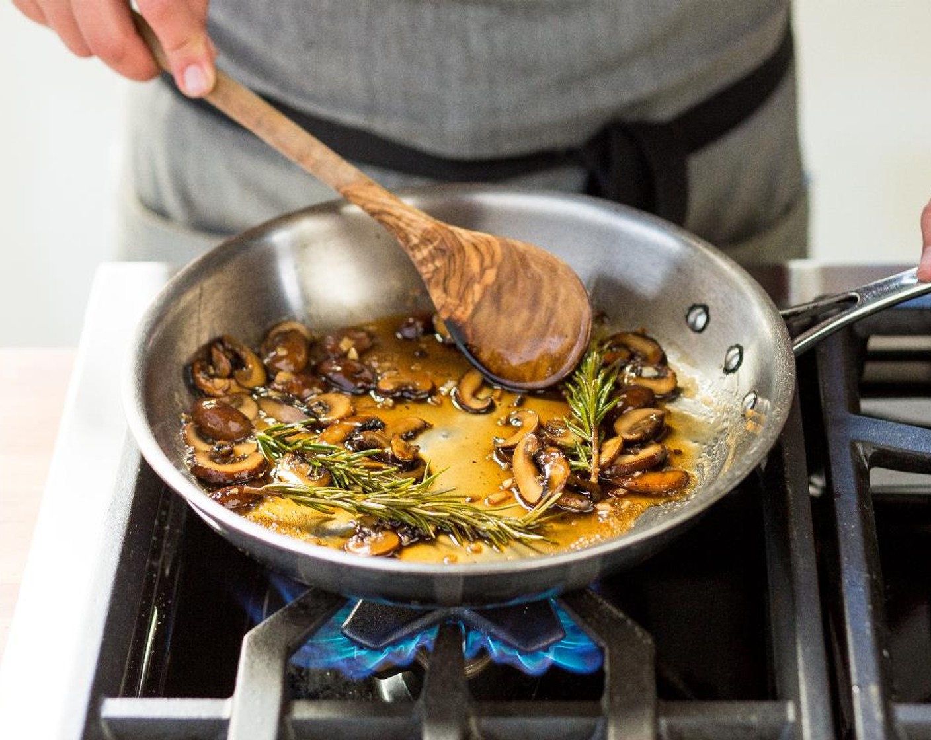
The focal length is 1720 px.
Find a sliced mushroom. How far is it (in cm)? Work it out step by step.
Position in the image: (227, 467)
Opposite edges: (191, 468), (267, 467)
Size in the image = sqrt((267 - 191)^2 + (468 - 467)^2) = 76 px
Real size: about 3.1 cm
Depth = focal length * real size / size in the image = 1720 * 3.1 / 76 = 70.2 cm
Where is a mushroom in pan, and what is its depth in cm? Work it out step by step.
Position in the image: (654, 481)
Opposite edges: (615, 484), (688, 480)
Size in the image = sqrt((688 - 615)^2 + (484 - 480)^2) = 73 px
Real size: about 2.9 cm
Depth = focal length * real size / size in the image = 1720 * 2.9 / 73 = 68.3 cm
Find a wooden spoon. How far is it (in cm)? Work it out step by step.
Position in the image: (451, 261)
Opposite edges: (135, 18), (578, 357)
Size in the image = sqrt((578 - 135)^2 + (357 - 18)^2) = 558 px
Real size: about 24.3 cm
Depth = focal length * real size / size in the image = 1720 * 24.3 / 558 = 74.9 cm
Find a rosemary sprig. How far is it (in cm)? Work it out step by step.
Position in the image: (393, 493)
Opposite edges: (259, 446), (543, 538)
Size in the image = sqrt((543 - 259)^2 + (538 - 446)^2) = 299 px
Real size: about 11.7 cm
Depth = focal length * real size / size in the image = 1720 * 11.7 / 299 = 67.3 cm
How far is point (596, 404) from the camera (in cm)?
72.1
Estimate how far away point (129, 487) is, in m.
0.68
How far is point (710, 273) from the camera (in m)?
0.75
